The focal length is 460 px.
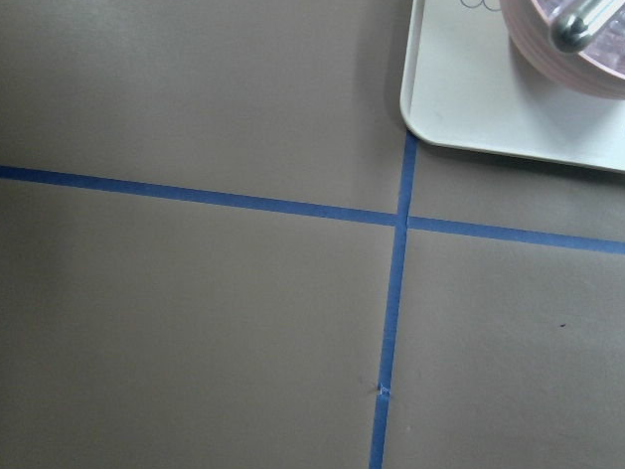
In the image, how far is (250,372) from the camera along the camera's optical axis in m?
0.358

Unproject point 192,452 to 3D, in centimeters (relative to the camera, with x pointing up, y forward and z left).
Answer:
(-16.8, 35.3, 9.2)

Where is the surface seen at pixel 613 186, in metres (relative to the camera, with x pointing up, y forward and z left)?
(0.039, 0.376, -0.245)

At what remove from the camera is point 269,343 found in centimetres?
36.0

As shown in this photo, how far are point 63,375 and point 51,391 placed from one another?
0.61 inches

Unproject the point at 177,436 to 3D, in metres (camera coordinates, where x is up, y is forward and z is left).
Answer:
(-0.156, 0.354, 0.104)

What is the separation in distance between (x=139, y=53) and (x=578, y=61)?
319 mm

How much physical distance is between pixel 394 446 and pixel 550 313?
0.162 m

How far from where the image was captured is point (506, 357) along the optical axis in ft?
1.194

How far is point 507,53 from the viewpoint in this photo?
14.83 inches

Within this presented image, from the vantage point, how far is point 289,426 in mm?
356

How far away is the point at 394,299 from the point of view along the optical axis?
365 mm

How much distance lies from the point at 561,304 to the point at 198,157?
0.313 meters

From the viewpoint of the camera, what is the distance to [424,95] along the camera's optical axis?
372 millimetres

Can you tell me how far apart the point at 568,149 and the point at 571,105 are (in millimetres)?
36

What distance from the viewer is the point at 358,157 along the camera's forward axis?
37.2 centimetres

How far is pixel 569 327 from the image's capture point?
0.367 metres

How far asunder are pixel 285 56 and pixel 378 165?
0.116 m
